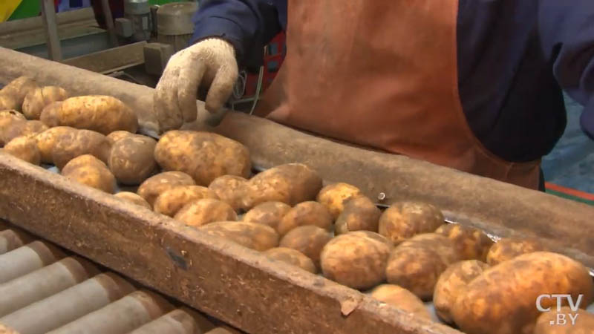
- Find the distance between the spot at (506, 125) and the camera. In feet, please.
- about 5.2ft
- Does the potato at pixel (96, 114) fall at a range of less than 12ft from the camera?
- yes
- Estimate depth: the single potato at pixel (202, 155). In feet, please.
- about 4.9ft
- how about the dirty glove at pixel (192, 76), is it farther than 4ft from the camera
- yes
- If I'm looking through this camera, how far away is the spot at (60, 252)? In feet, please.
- about 4.5ft
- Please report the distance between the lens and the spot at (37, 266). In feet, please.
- about 4.4ft
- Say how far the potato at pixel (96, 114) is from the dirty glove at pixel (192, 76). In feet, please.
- about 0.5ft
